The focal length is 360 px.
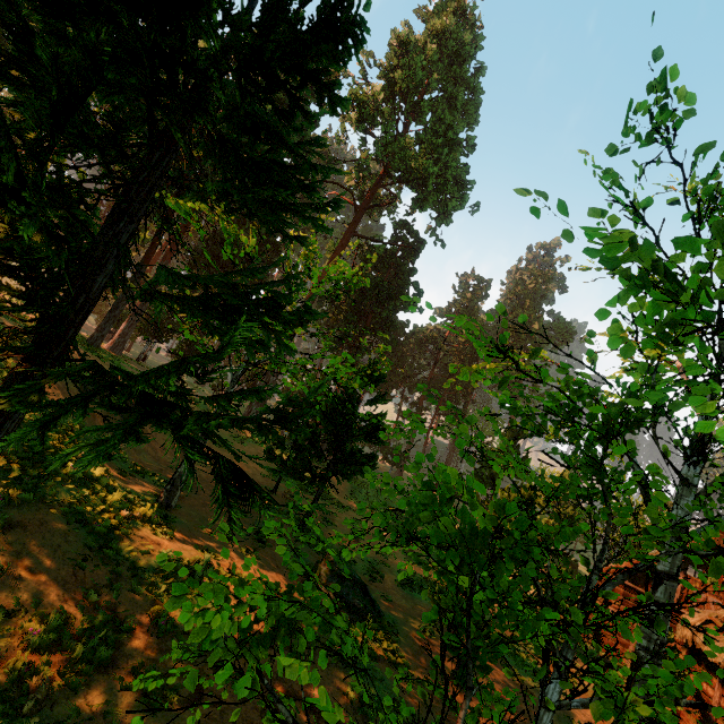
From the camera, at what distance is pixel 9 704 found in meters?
4.92

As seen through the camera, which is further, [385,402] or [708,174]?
[385,402]

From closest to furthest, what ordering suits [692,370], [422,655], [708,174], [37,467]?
1. [692,370]
2. [708,174]
3. [37,467]
4. [422,655]

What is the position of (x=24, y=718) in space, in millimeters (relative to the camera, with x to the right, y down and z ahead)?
(-4591, 4853, 4922)

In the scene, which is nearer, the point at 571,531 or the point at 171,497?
the point at 571,531

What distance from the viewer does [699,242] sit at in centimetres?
409

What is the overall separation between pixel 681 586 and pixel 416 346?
1722 inches

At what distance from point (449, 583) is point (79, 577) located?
8585 millimetres

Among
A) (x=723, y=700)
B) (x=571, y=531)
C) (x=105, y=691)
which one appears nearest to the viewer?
(x=571, y=531)

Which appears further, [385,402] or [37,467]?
[385,402]

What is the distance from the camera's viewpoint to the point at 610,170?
777 centimetres

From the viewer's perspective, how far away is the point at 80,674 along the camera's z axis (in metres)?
5.82

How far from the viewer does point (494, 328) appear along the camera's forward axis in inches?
2608

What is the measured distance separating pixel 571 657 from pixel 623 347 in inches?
174

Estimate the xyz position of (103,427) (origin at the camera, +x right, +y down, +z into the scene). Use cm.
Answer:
(-247, 62, 346)

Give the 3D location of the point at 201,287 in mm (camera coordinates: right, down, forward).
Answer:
(-3109, -1439, 7031)

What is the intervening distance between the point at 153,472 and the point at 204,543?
233 inches

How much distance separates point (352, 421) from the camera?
56.6 feet

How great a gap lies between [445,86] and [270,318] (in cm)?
4068

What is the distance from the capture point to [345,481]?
32.0 m

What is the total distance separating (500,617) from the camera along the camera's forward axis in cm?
298

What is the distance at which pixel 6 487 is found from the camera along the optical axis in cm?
807

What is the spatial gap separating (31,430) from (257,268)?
4186 mm
